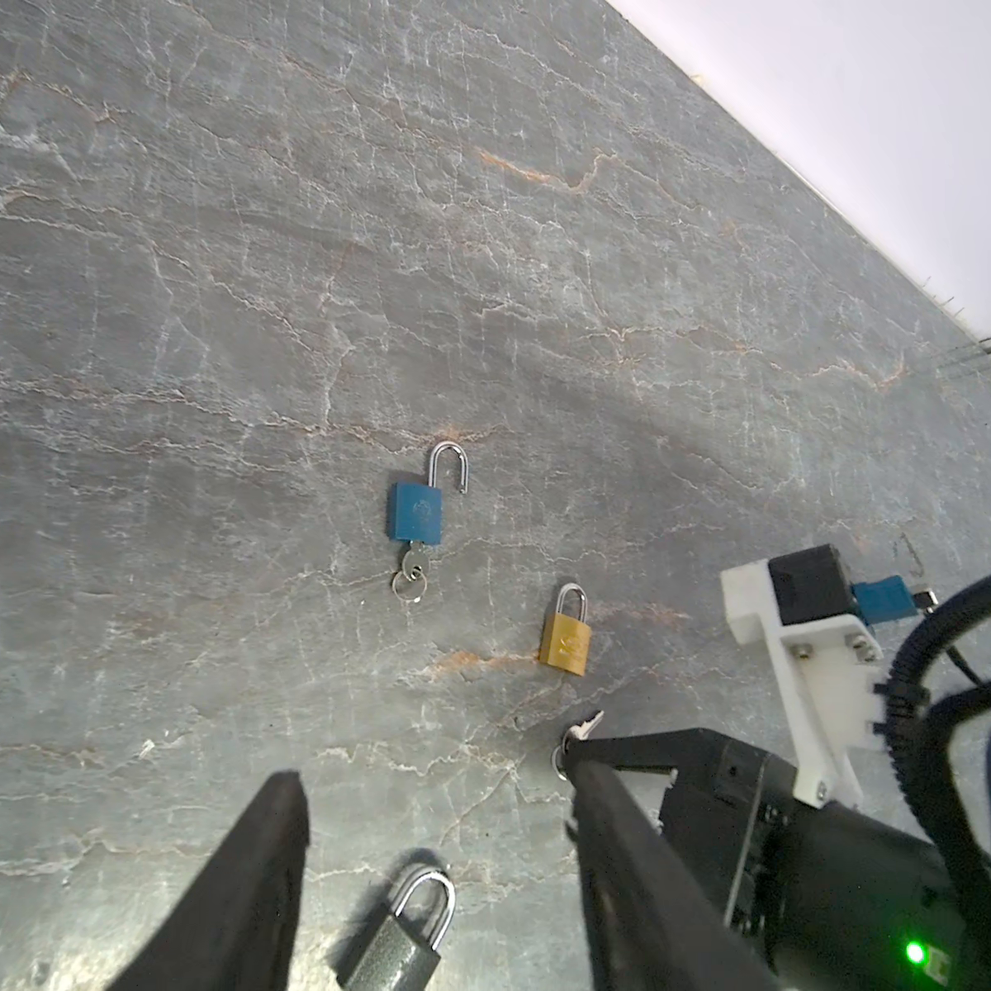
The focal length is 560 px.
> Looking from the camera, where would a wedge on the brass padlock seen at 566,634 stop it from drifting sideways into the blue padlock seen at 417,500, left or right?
left
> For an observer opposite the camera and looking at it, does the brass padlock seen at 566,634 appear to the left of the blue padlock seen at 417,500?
yes
